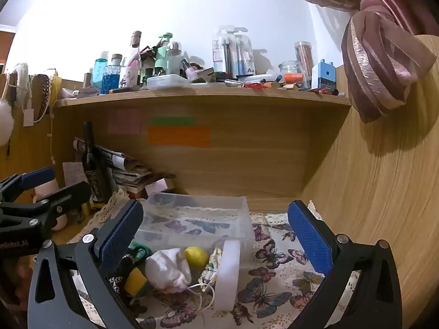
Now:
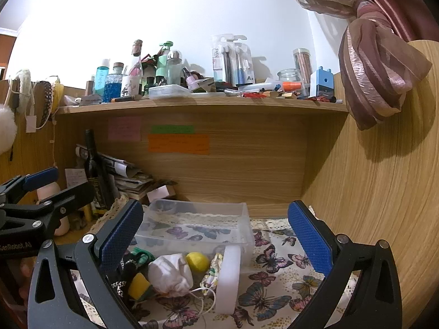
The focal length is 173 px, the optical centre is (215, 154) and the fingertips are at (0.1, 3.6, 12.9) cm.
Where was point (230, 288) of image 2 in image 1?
[229, 284]
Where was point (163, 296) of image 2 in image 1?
[161, 292]
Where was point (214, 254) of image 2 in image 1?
[213, 248]
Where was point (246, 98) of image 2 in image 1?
[247, 89]
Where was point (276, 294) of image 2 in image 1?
[276, 290]
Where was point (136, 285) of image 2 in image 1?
[133, 281]
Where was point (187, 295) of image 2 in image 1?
[185, 291]
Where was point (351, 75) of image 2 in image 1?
[355, 65]
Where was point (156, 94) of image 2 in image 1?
[155, 85]
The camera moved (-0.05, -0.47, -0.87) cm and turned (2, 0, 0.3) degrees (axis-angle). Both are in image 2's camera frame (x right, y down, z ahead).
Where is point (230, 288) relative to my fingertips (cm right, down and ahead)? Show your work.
Match in image 1: (229, 284)
Lens distortion: too large to triangulate
Estimated depth ≈ 18.6 cm
Right of the camera ≈ 2.1 cm
Down from the camera ≈ 18.6 cm
Offset = (right, down, depth) − fingertips = (2.1, 18.6, 18.6) − (0.1, 3.6, 12.9) = (2.0, 15.0, 5.7) cm
Is that point where the fingertips would close? no
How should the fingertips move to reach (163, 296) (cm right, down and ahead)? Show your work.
Match in image 1: (161, 292)
Lens distortion: too large to triangulate
Estimated depth ≈ 20.1 cm
Right of the camera ≈ -8.4 cm
Down from the camera ≈ 23.3 cm
Offset = (right, down, depth) − fingertips = (-8.4, 23.3, 20.1) − (0.1, 3.6, 12.9) = (-8.5, 19.7, 7.2) cm
Is that point where the fingertips would close? no
